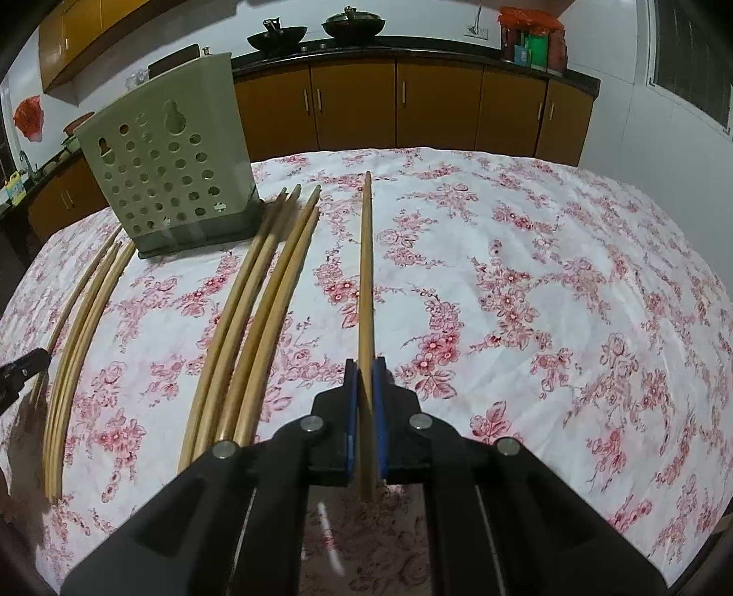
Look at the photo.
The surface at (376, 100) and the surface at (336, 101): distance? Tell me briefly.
Measured in 3D, the distance from the surface at (376, 100) to the surface at (336, 101) is 0.183m.
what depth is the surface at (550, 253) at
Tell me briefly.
The surface at (550, 253) lies at roughly 0.189m from the camera.
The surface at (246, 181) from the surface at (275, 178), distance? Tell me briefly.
The actual distance between the surface at (246, 181) and the surface at (275, 178) is close to 0.089m.
